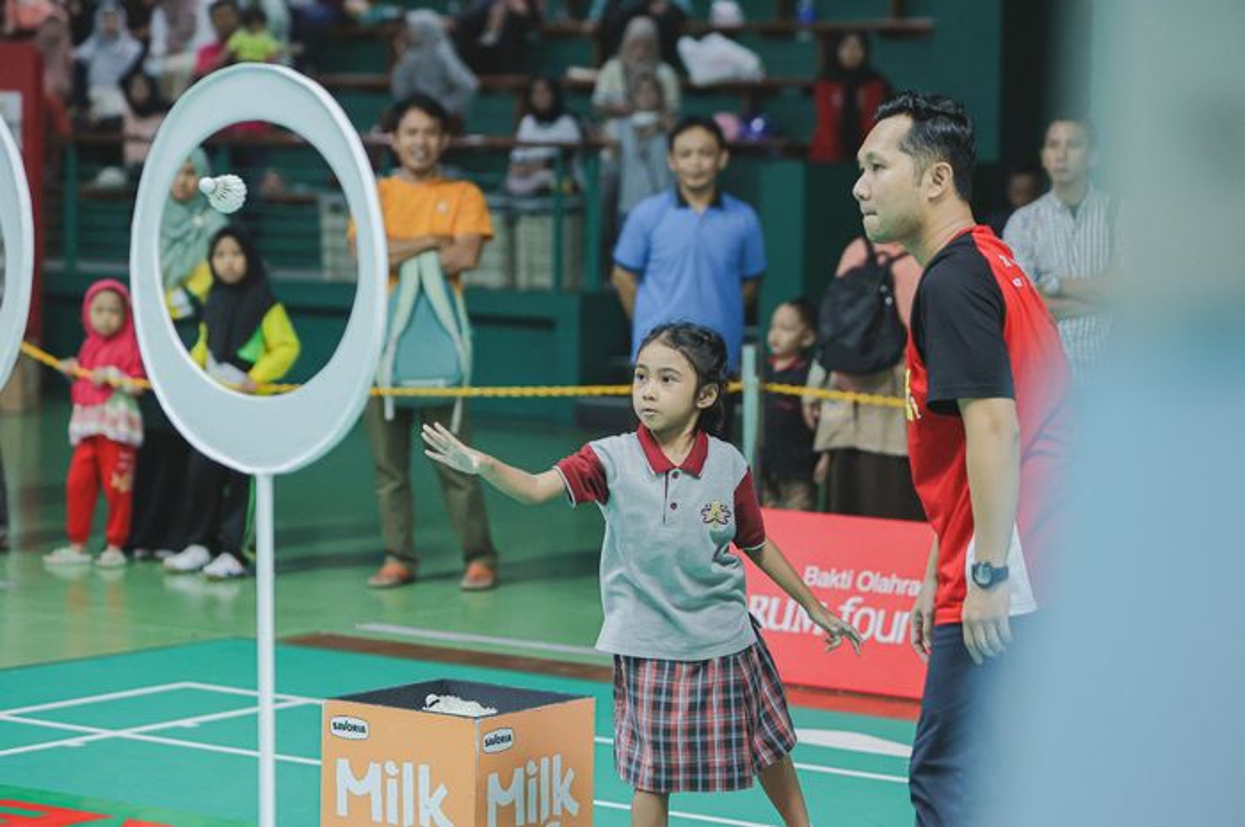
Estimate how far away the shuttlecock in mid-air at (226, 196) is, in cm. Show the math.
Opposite edges: (198, 189), (247, 189)
Actual size ≈ 9.9 cm
Size in the image = 247 − 198 = 49 px
Focal length ≈ 2120 px
Depth = focal length × actual size ÷ size in the image = 2120 × 9.9 ÷ 49 = 428.3 cm
